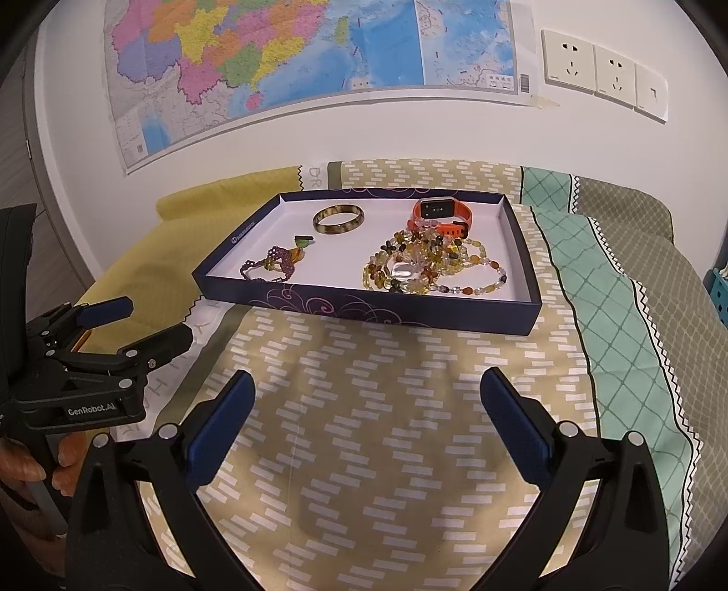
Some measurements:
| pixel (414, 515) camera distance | 10 cm |
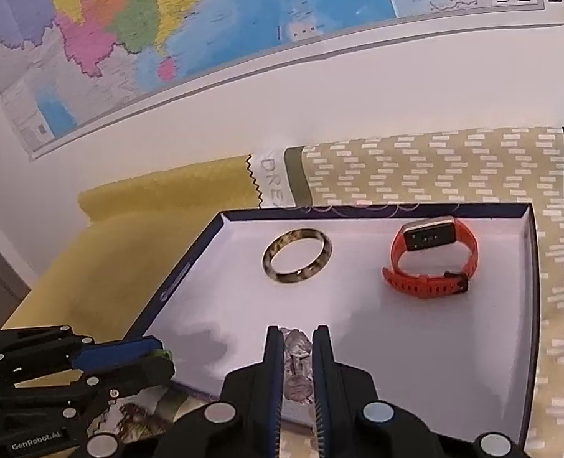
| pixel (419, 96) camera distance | 33 cm |
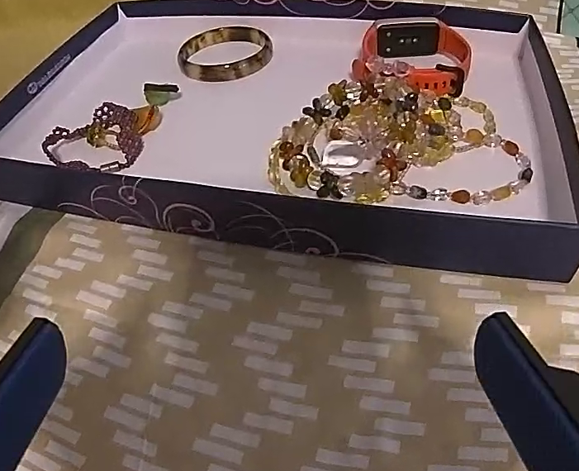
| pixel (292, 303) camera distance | 19 cm |
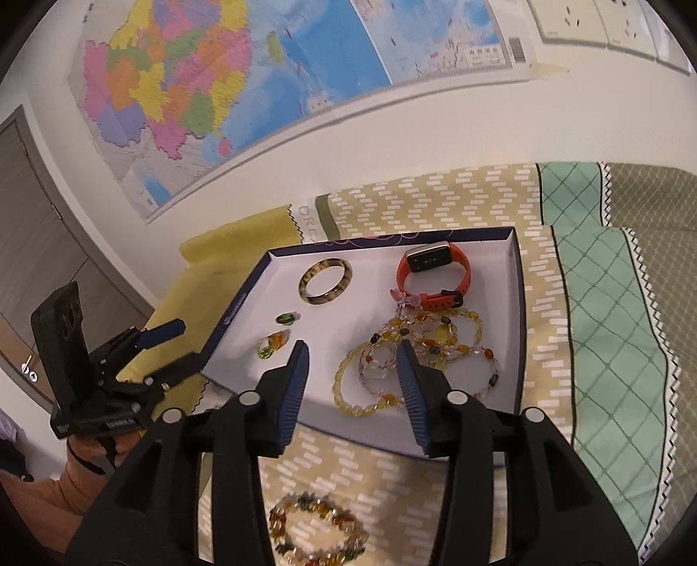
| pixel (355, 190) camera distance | 33 cm |
